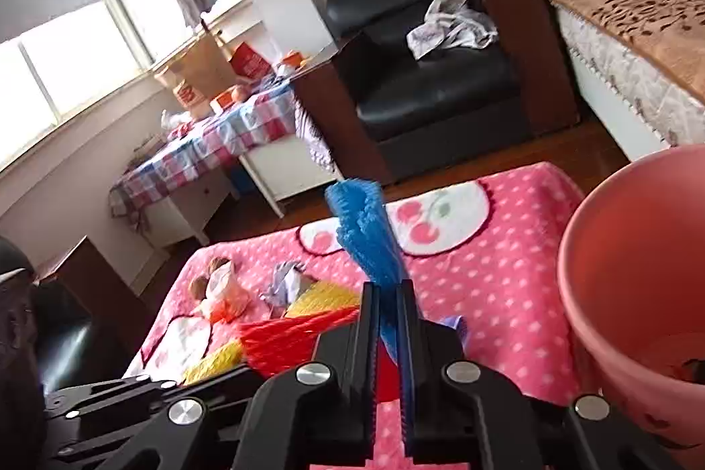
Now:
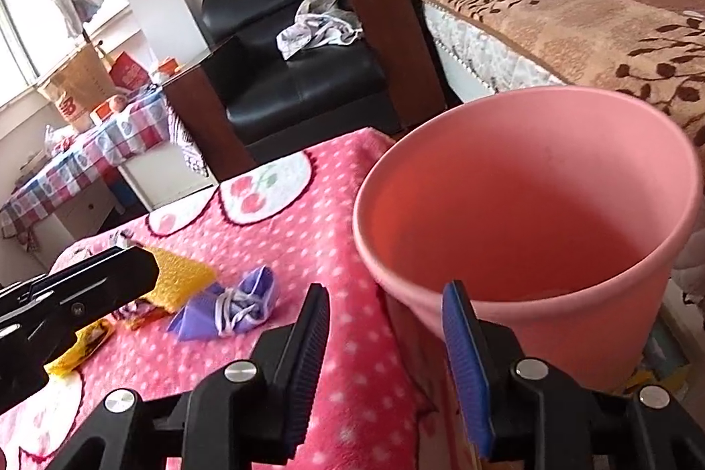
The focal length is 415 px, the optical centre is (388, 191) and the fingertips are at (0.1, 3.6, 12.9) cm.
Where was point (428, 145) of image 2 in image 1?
[620, 195]
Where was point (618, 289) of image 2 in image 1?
out of view
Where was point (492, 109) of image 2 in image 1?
[678, 162]
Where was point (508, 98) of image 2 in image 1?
[693, 151]
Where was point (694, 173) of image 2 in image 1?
out of view
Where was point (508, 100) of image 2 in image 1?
[692, 154]
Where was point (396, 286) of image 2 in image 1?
[599, 349]
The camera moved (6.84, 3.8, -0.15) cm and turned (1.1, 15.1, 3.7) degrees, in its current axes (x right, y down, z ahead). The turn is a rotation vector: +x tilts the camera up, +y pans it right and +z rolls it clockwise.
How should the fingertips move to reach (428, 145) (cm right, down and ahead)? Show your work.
Same point in image 1: (620, 195)
Lens distortion: too large to triangulate
Estimated depth ≈ 33.2 cm
Right of the camera = (x - centre x) · depth / focal length = (428 - 388) · 33.2 / 415 = 3.2 cm
Down from the camera = (y - centre y) · depth / focal length = (145 - 191) · 33.2 / 415 = -3.7 cm
Offset = (right, down, depth) - fingertips = (3.2, -3.7, 33.2) - (0.1, 3.6, 12.9) = (3.1, -7.3, 20.3) cm
Between the fingers? no
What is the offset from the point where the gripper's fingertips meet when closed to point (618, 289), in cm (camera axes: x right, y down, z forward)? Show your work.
Same point in image 1: out of view, so can't triangulate
Estimated depth ≈ 15.3 cm
Right of the camera ≈ 9.8 cm
Down from the camera ≈ 4.2 cm
Offset = (right, down, depth) - fingertips = (9.8, 4.2, 15.3) - (0.1, 3.6, 12.9) = (9.7, 0.6, 2.4) cm
Between the fingers? no
